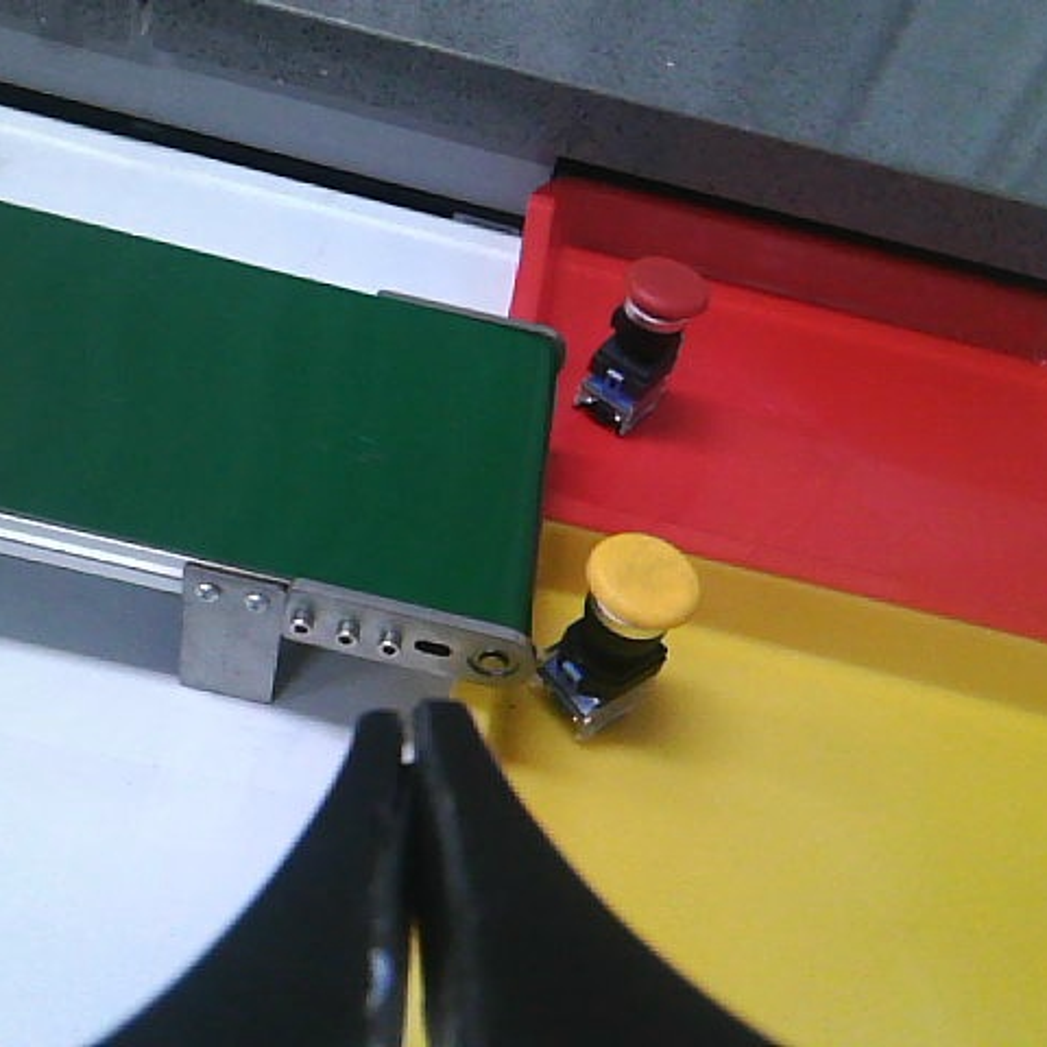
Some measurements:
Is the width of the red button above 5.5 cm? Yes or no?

no

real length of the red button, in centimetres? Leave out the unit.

8.0

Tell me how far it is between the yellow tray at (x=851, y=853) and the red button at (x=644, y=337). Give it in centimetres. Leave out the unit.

22.0

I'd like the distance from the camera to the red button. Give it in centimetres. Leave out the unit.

46.8

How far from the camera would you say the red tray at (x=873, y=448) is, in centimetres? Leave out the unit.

52.8

